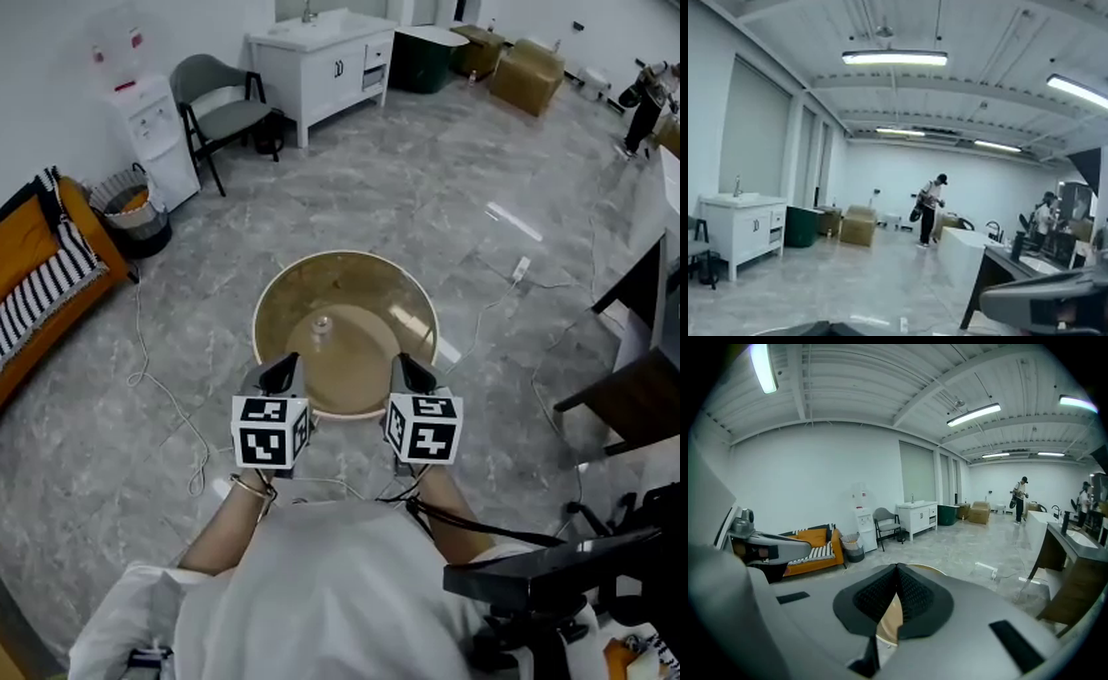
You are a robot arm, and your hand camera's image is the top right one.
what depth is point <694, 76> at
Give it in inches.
55

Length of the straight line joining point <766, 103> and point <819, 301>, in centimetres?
291

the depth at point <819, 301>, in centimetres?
150

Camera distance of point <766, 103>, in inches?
112

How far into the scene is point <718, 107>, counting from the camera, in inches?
68

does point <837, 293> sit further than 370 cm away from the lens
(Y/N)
N.

